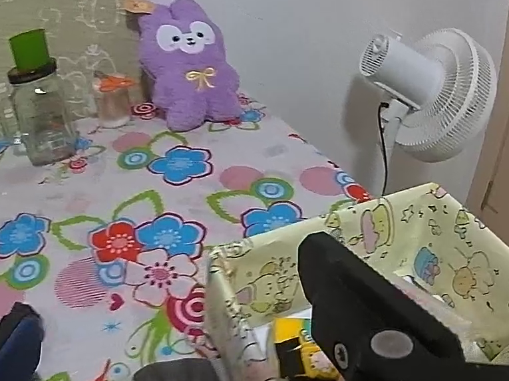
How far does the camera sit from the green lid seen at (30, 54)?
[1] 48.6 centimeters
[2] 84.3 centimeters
[1] 48.6 centimeters
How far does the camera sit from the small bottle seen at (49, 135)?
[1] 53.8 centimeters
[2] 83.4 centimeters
[1] 53.8 centimeters
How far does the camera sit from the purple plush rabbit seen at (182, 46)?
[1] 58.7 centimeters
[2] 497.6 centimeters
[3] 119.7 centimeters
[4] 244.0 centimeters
[1] 58.7 centimeters
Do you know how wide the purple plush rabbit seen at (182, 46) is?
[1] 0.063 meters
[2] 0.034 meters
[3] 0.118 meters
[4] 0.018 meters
[3] 0.118 meters
